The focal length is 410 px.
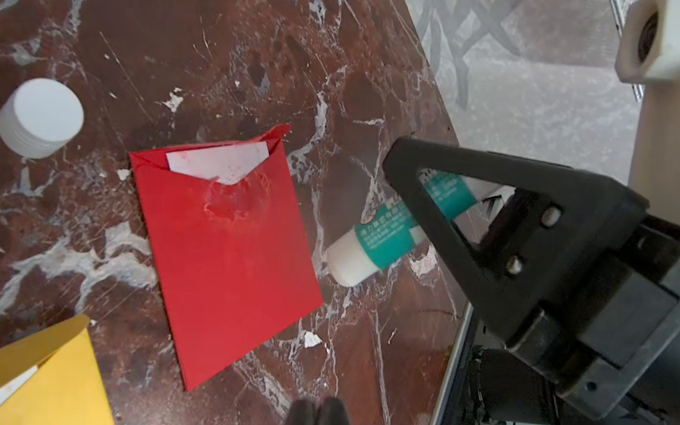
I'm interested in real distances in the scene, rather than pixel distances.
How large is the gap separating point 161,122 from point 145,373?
0.377ft

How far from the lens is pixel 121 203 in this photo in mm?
186

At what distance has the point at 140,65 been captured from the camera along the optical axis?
20.5 cm

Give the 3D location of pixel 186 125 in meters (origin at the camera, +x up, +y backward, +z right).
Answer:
(0.046, -0.222, -0.086)

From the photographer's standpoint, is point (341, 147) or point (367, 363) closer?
point (367, 363)

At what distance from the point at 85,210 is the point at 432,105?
1.454ft

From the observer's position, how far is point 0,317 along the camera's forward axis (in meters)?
0.14

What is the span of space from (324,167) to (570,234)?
197mm

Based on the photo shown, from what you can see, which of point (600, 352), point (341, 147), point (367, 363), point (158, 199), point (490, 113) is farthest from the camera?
point (490, 113)

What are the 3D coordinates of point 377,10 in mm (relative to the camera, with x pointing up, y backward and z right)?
(213, -454, 42)

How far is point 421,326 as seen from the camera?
39.2 centimetres

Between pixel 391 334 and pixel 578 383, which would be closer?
pixel 578 383

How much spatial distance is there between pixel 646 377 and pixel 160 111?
0.780 ft

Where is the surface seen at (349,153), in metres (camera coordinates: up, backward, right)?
(0.048, -0.349, 0.007)

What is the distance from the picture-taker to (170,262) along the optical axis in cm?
19.7

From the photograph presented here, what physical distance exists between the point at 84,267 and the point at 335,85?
0.24m

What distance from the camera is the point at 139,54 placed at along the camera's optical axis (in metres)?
0.20

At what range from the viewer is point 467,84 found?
629 millimetres

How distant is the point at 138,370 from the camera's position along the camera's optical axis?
0.18m

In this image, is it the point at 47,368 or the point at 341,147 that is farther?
the point at 341,147

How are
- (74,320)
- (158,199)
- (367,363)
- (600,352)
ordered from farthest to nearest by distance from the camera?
1. (367,363)
2. (158,199)
3. (74,320)
4. (600,352)

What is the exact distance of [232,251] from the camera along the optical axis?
0.23 metres

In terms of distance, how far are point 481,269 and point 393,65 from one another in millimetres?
343
